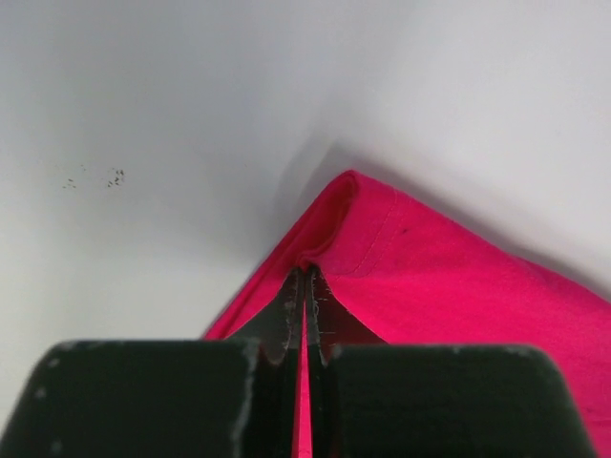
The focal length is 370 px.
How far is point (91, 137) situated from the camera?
0.116 meters

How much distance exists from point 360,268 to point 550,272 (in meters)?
0.090

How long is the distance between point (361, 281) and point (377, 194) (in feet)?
0.127

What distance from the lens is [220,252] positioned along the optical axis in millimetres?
148

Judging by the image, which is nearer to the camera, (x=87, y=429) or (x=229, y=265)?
(x=87, y=429)

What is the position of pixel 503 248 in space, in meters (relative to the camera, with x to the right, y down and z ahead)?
(0.086, 0.008, 0.163)

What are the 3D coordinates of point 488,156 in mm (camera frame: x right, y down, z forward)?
(65, -27, 135)

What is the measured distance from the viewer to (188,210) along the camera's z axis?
135mm

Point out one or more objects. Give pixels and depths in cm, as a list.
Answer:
- t-shirt (450,277): 15.4 cm

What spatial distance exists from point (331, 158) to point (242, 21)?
50mm

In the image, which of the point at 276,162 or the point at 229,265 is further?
the point at 229,265

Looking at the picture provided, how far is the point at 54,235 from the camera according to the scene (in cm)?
13.5

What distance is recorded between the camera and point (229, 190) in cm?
13.2

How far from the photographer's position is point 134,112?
11.3 cm

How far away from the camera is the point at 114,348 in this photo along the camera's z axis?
3.5 centimetres

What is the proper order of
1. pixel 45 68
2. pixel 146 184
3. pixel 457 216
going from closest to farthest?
pixel 45 68, pixel 146 184, pixel 457 216

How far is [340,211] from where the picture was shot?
0.136 m

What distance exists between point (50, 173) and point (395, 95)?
11.5 cm
